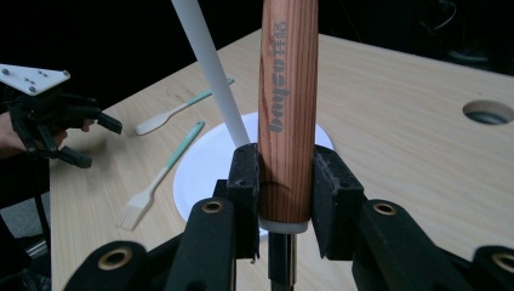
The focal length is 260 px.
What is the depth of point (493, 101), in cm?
32.6
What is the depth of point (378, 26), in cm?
126.2
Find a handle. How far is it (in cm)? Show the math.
Location: (287, 90)
Edges: (258, 115), (314, 117)
Span in pixels = √((314 − 258)² + (117 − 115)²) = 56 px
Real span ≈ 1.8 cm
Distance = focal length × real span / span in pixels = 260 × 1.8 / 56 = 8.4 cm
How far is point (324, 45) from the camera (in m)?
0.55
